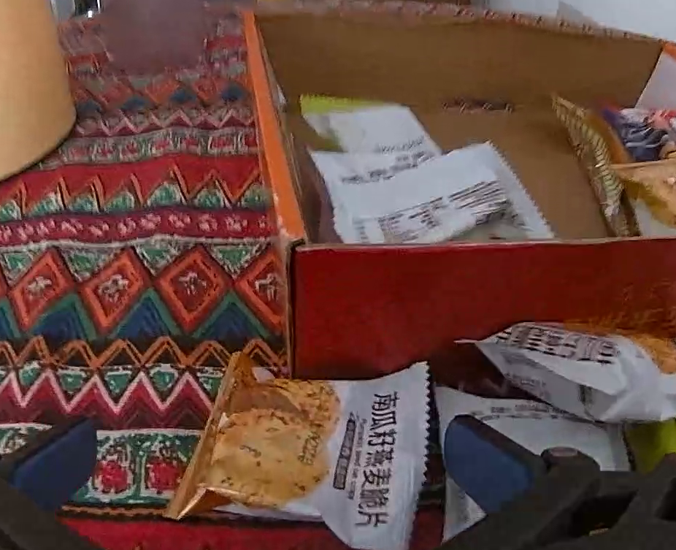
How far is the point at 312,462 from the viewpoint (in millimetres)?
155

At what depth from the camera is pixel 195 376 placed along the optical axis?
0.621 feet

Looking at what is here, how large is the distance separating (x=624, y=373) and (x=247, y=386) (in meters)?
0.112

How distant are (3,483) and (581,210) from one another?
0.290 m

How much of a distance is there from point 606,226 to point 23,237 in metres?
0.304

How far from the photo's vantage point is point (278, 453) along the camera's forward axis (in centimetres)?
15.4

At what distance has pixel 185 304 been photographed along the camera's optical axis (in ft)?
0.700

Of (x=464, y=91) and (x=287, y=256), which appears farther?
(x=464, y=91)

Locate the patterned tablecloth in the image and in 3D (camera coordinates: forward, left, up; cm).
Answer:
(45, 280), at (21.7, 12.9, -0.2)

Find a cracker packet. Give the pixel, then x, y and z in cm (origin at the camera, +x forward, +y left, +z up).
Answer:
(314, 449), at (15.7, 0.6, -5.2)

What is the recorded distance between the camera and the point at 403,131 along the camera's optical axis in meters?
0.242

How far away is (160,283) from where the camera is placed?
0.723ft

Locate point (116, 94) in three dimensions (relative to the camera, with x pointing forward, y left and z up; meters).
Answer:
(0.358, 0.158, 0.133)

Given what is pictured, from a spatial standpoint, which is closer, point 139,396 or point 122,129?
point 139,396

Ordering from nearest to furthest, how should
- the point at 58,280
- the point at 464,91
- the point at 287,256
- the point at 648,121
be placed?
1. the point at 287,256
2. the point at 58,280
3. the point at 648,121
4. the point at 464,91

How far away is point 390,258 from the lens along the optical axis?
0.142 metres

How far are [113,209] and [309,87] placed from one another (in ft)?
0.488

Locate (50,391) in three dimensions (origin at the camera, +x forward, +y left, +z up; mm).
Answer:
(176, 104, -43)

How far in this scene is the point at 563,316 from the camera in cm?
17.2
